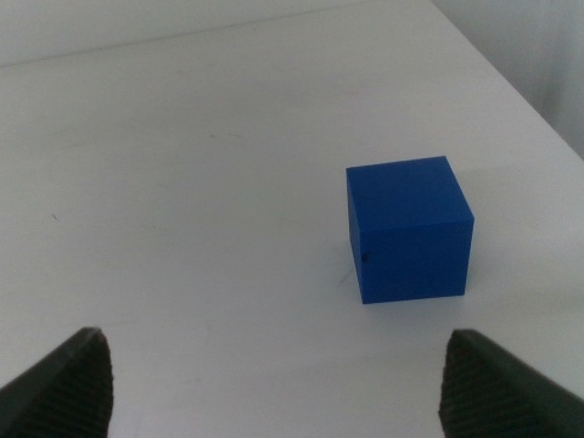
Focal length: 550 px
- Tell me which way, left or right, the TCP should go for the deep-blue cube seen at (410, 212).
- right
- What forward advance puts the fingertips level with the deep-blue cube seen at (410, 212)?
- 13.8 centimetres
